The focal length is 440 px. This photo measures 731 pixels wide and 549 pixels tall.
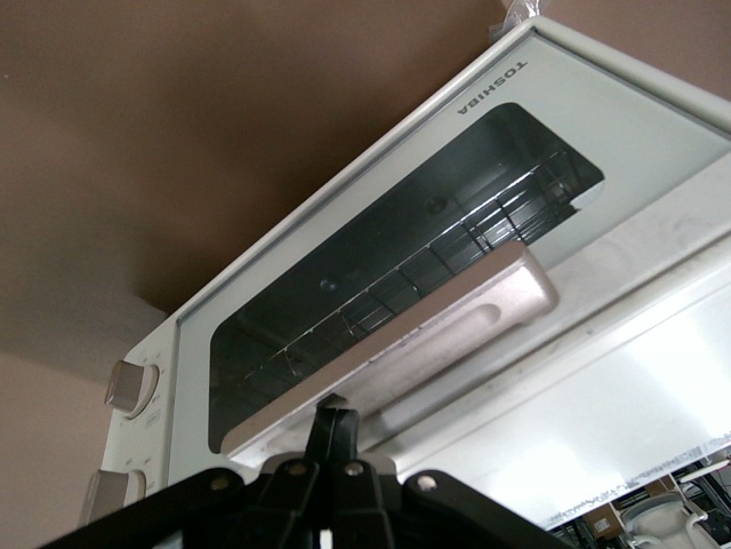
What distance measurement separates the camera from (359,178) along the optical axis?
0.887 ft

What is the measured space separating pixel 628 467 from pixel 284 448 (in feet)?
0.580

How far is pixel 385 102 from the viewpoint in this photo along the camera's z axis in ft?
0.937

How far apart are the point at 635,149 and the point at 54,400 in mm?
472

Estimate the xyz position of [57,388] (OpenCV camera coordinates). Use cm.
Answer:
(-27.3, 9.9, 38.0)

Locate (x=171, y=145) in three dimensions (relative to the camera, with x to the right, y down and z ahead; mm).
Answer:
(-121, -79, 267)

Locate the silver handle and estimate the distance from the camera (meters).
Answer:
(394, 348), 0.144 meters

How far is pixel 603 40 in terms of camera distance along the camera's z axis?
29.6cm

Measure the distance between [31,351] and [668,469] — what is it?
0.448 m

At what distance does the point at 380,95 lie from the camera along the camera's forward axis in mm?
282

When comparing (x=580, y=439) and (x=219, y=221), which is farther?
(x=219, y=221)

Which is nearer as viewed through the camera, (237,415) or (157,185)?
(237,415)

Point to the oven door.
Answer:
(377, 263)

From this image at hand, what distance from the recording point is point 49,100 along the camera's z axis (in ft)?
0.764

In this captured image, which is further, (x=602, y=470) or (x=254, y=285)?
(x=254, y=285)

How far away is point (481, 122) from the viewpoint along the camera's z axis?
0.230 m

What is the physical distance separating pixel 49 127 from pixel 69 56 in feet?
0.141

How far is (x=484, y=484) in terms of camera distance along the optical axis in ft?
0.635

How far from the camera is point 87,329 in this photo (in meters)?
0.345
